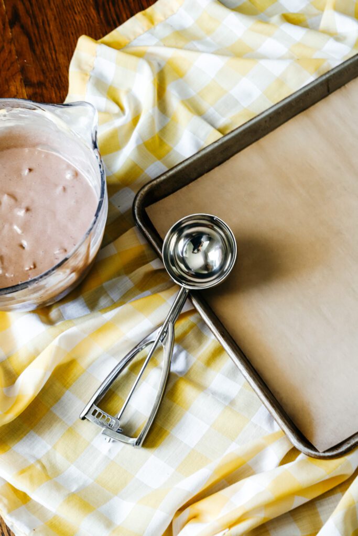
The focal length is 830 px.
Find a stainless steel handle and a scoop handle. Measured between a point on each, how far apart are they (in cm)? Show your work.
Stainless steel handle: pixel (103, 388), depth ≈ 74.3 cm
Scoop handle: pixel (161, 340), depth ≈ 75.1 cm
Gap across the image ≈ 6.7 cm
Depth gap = 75.1 − 74.3 = 0.8 cm
Distance = √(gap across the image² + depth gap²) = √(6.7² + 0.8²) = 6.7 cm
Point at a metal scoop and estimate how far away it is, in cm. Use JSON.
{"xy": [192, 271], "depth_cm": 77.0}
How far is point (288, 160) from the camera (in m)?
0.807
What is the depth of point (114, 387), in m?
0.762
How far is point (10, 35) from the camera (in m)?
0.860
